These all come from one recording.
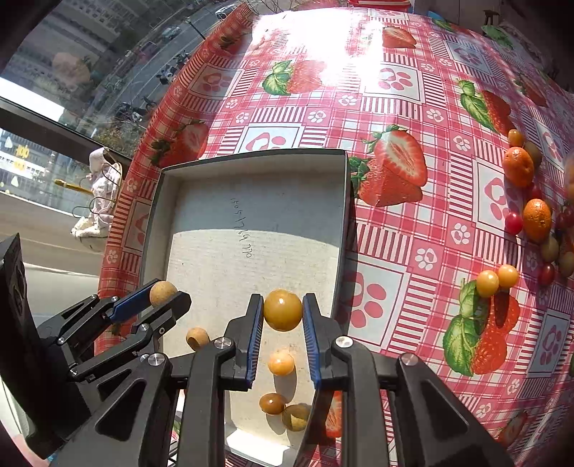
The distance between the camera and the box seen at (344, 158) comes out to 154 millimetres.
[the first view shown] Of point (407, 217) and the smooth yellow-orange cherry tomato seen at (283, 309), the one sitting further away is point (407, 217).
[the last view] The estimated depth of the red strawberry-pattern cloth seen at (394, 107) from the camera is 173 millimetres.
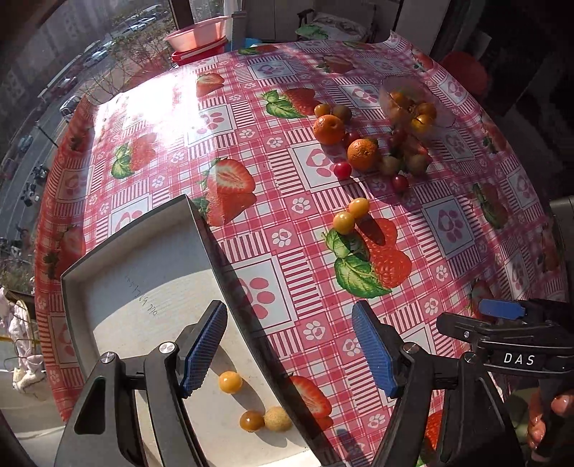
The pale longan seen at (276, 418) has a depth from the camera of 145 millimetres.
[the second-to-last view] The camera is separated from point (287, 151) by 168 millimetres.
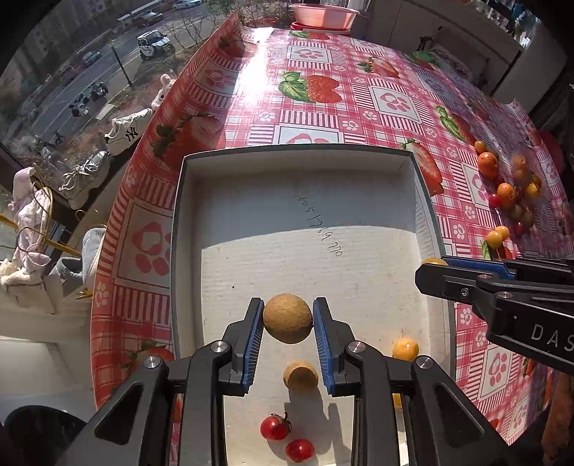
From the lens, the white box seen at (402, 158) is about 187 millimetres away.
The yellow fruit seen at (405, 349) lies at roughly 141 millimetres from the camera.
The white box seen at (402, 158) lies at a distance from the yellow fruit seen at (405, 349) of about 170 millimetres.
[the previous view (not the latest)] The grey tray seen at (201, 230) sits 197 millimetres from the camera.
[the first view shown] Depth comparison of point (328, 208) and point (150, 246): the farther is point (150, 246).
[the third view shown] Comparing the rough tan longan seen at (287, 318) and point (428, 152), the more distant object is point (428, 152).
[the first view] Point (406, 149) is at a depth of 166 millimetres.
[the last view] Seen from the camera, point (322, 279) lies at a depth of 172 millimetres.
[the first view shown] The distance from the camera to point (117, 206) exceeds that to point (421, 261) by 57 millimetres.
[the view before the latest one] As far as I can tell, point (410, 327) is 192 millimetres from the camera.
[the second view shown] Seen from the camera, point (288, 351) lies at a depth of 186 millimetres.
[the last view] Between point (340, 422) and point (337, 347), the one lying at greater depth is point (340, 422).
